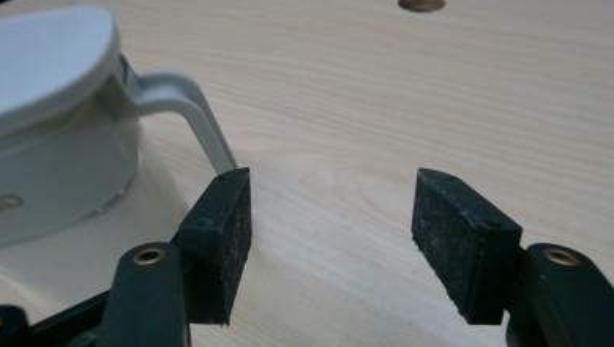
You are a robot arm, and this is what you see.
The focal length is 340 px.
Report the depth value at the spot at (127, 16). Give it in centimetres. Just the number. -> 41.3
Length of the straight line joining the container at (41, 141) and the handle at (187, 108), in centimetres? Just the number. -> 4.9
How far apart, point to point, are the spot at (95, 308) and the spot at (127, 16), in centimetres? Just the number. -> 44.9
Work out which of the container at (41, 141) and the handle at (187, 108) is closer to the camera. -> container
